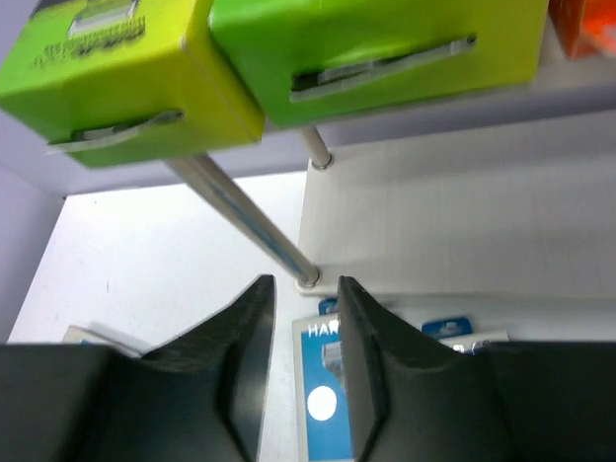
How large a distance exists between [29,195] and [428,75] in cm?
86.2

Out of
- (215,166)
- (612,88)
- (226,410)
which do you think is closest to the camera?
(226,410)

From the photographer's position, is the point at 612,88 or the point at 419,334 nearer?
the point at 419,334

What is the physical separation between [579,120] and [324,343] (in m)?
0.369

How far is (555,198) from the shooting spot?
0.389 metres

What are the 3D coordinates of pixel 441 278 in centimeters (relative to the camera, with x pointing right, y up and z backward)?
(13.6, -4.8, -39.4)

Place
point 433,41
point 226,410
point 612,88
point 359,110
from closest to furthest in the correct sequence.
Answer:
point 226,410 < point 433,41 < point 359,110 < point 612,88

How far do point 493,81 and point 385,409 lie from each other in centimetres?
11.4

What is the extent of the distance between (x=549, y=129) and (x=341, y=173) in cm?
23.7

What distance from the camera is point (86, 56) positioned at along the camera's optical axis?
5.40 inches

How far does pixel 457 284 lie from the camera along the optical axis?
386 millimetres

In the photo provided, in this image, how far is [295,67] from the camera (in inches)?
5.05

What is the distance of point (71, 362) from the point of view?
0.033 metres

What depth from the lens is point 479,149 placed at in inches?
17.40

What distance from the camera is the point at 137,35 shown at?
0.431 feet

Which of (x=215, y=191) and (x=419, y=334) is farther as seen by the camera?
(x=215, y=191)

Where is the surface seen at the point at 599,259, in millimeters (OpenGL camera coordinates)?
(267, -26, -353)

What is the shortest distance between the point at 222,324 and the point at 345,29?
0.295 feet

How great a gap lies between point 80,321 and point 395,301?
50.5cm

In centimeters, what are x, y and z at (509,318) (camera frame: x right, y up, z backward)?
(21.6, -9.3, -41.4)

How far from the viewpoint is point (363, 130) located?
0.500m

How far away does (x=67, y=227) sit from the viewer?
0.739 metres

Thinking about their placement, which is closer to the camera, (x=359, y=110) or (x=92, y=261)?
(x=359, y=110)
